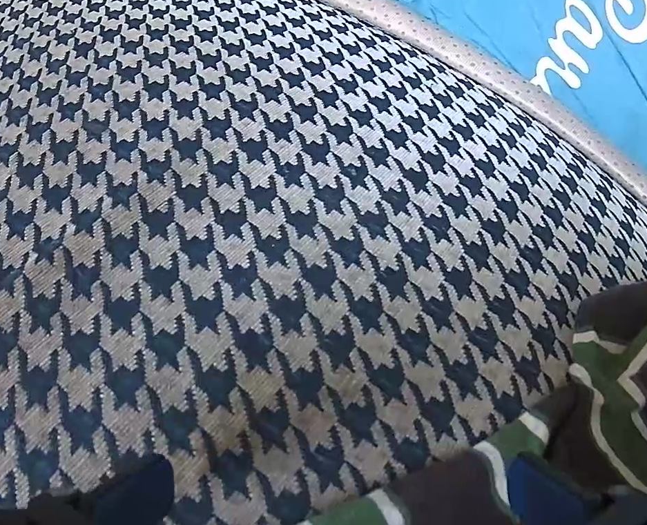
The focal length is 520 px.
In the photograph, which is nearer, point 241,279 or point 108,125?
point 241,279

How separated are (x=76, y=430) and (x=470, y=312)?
17.1 cm

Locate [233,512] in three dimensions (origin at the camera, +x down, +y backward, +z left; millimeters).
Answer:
(80, -152, 30)

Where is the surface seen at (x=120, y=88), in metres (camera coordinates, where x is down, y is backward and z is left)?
(-0.103, -0.269, 0.116)

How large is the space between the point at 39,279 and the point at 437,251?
17.9cm

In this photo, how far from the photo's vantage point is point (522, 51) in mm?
363

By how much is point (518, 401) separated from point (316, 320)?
94mm

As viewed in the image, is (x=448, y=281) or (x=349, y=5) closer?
(x=448, y=281)

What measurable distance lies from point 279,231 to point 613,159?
269 millimetres

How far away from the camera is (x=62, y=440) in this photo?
151mm

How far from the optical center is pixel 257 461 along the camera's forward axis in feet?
0.54

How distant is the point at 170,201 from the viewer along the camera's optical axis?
229 mm

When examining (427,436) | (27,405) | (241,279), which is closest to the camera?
(27,405)

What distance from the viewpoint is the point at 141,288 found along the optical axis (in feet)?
0.65

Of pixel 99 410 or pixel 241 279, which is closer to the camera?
pixel 99 410

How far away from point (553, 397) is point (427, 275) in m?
0.08

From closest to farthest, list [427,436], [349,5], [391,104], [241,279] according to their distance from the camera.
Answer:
[427,436] → [241,279] → [391,104] → [349,5]

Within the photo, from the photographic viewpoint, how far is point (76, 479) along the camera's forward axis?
0.14 m

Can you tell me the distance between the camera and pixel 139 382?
0.17 m

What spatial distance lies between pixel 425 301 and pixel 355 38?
225 mm

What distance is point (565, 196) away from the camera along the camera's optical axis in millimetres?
298

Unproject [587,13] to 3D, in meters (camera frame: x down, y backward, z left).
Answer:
(-0.201, -0.327, -0.198)

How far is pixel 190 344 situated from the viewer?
0.19 meters
